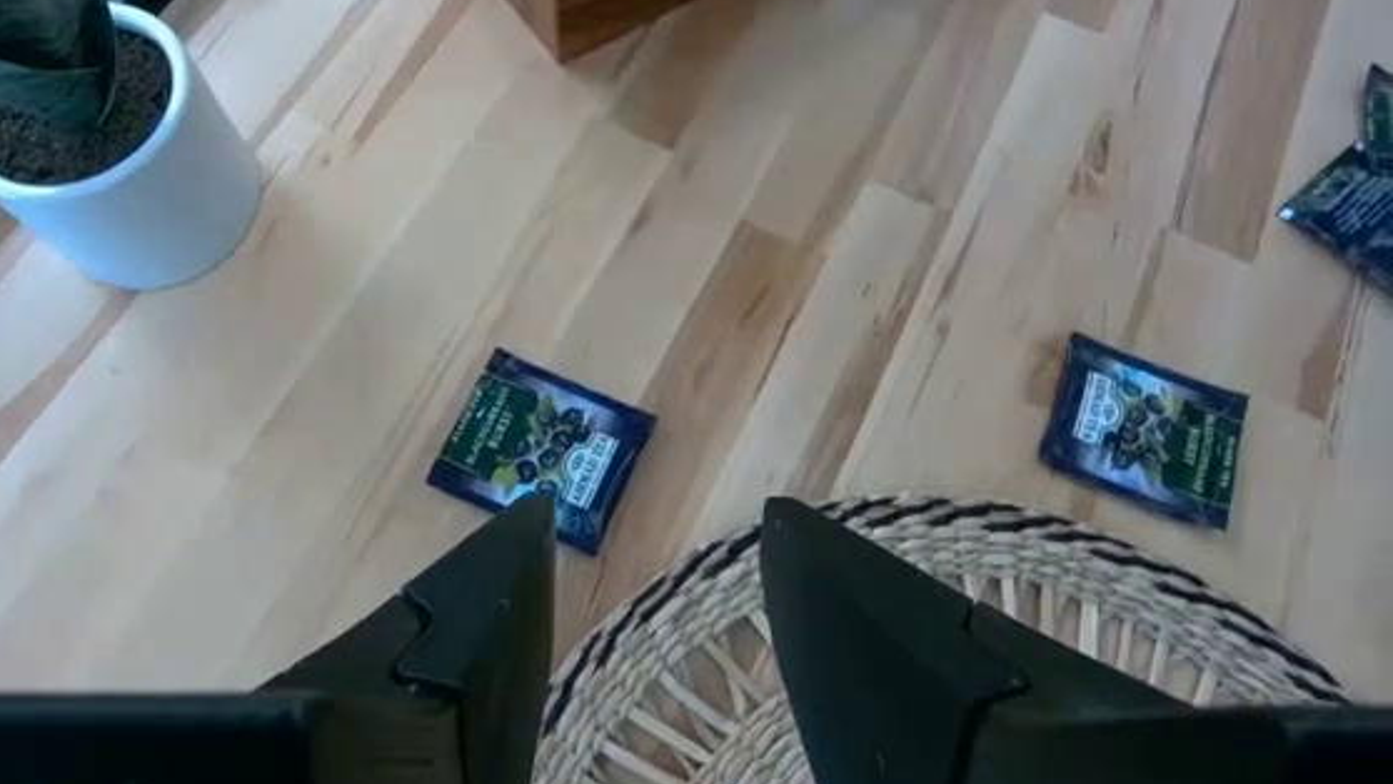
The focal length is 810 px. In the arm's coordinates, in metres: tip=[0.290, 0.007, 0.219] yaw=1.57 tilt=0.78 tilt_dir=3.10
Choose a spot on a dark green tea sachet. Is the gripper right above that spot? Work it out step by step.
Dark green tea sachet: pixel (1147, 425)
Going straight down, the gripper lands at: (606, 687)
Gap right in the picture ≈ 0.229 m
Gap up in the picture ≈ 0.104 m
Picture right, in the arm's axes = (cos(yaw), sin(yaw)) = (cos(1.57), sin(1.57)) = (0.001, 1.000)
Picture up, in the arm's axes = (-sin(yaw), cos(yaw)) = (-1.000, 0.001)
Move = gap right × picture right + gap up × picture up = 0.229 × (0.001, 1.000) + 0.104 × (-1.000, 0.001) = (-0.104, 0.229) m
Target = tip + move = (0.290, 0.007) + (-0.104, 0.229) = (0.186, 0.236) m
Distance to move = √((-0.104)² + 0.229²) = 0.252 m
Lined up (within 0.02 m)? 0.252 ≥ 0.02, so no
